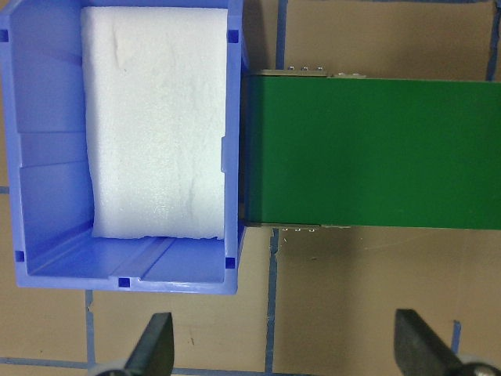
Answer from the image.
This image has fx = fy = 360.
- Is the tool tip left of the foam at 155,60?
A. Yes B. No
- B. No
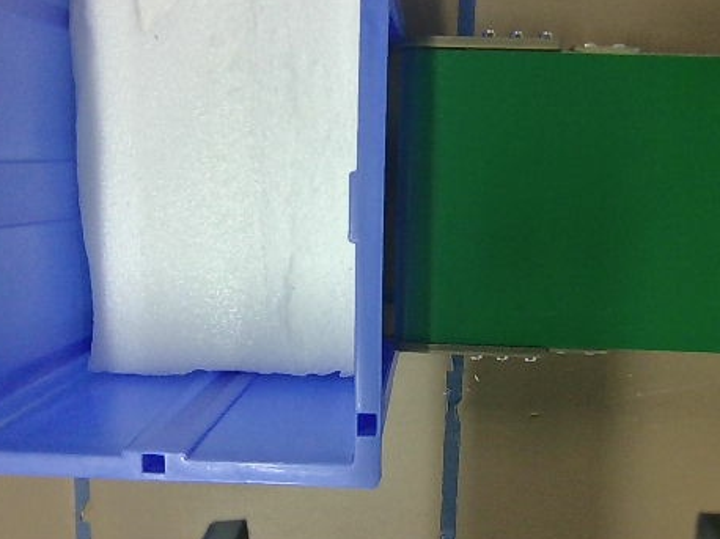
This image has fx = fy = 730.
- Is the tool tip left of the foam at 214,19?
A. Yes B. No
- B. No
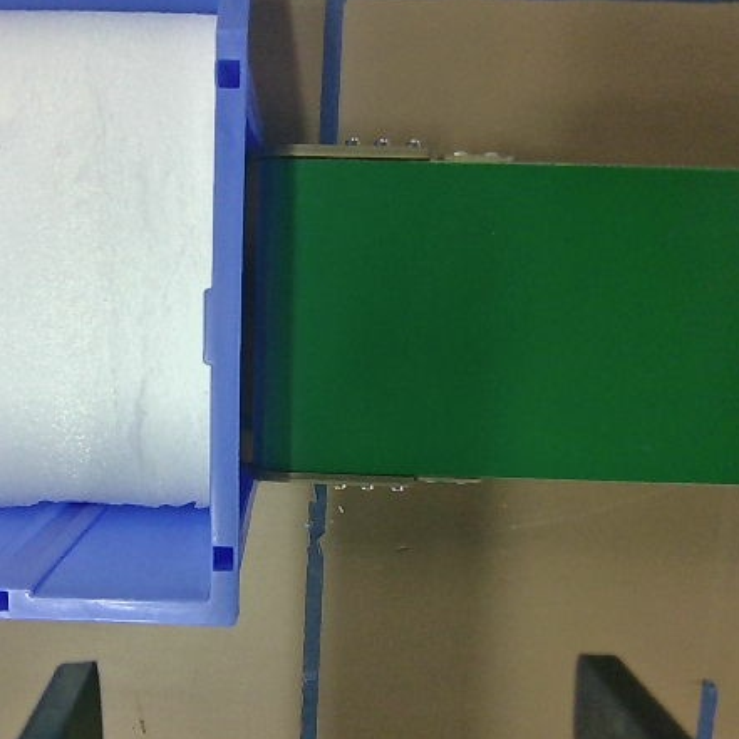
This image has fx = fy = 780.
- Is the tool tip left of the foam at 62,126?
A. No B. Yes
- A. No
